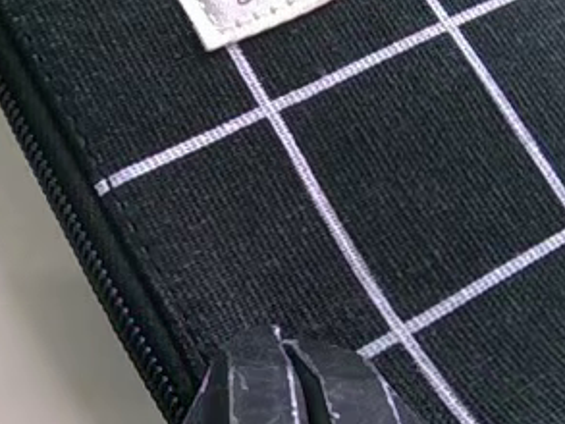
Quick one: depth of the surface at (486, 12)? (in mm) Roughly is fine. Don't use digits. one hundred thirty-four millimetres
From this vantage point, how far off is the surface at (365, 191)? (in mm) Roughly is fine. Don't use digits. one hundred sixteen millimetres
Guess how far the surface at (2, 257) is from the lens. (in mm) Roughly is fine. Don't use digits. one hundred eighteen millimetres
